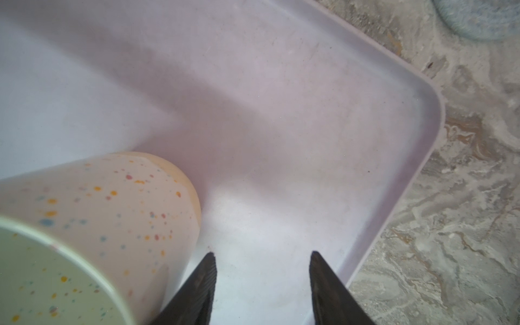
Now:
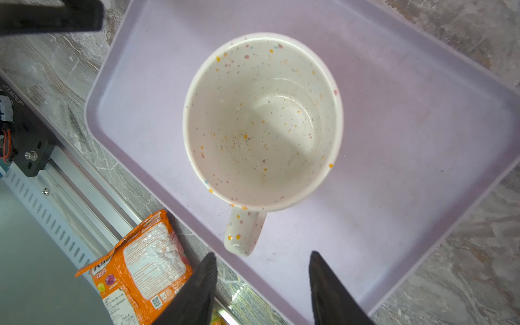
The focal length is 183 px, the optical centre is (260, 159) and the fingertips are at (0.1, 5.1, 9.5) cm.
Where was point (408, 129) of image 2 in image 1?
[332, 134]
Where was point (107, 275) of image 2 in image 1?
out of view
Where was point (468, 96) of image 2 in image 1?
[384, 87]
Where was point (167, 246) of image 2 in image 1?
out of view
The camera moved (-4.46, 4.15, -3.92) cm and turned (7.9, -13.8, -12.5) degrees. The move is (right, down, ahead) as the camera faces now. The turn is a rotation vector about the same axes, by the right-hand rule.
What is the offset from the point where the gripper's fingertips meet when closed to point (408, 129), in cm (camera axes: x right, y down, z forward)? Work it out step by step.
Same point in image 1: (332, 134)
Lens distortion: small
Without the rotation = (332, 134) rotated by (-7.9, 13.8, 12.5) degrees = (390, 181)
Disparity in y = 181 - 129 = 52 px
Pixels from centre = 181 - 159 = 22 px
Depth = (focal length · move down - pixels from centre · move ahead) / disparity = (183 · 4.15 - 22 · (-3.92)) / 52 = (759.45 - (-86.24)) / 52 = 845.69 / 52 = 16.3 cm
Right of the camera ≈ 13.3 cm
Down from the camera ≈ -2.4 cm
Offset = (right, down, depth) - fingertips = (13.3, -2.4, 16.3) - (0.1, 5.1, 9.5) = (13.2, -7.5, 6.8) cm
Between the fingers? no
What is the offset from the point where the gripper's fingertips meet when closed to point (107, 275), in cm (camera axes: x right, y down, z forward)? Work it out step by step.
Same point in image 1: out of view, so can't triangulate
Depth by eye ≈ 21.7 cm
Right of the camera ≈ -18.2 cm
Down from the camera ≈ 12.9 cm
Offset = (right, down, depth) - fingertips = (-18.2, 12.9, 21.7) - (0.1, 5.1, 9.5) = (-18.3, 7.8, 12.2) cm
Between the fingers? no
